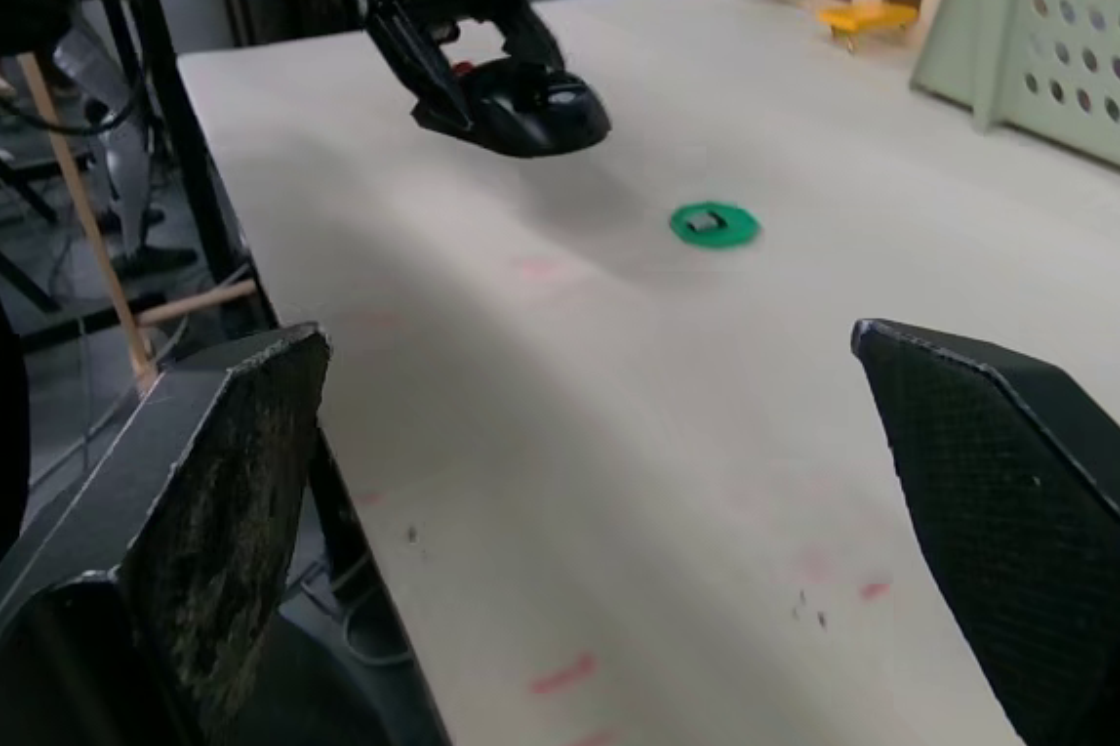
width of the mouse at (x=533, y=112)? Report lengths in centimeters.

5.9

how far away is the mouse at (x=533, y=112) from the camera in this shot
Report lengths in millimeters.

373

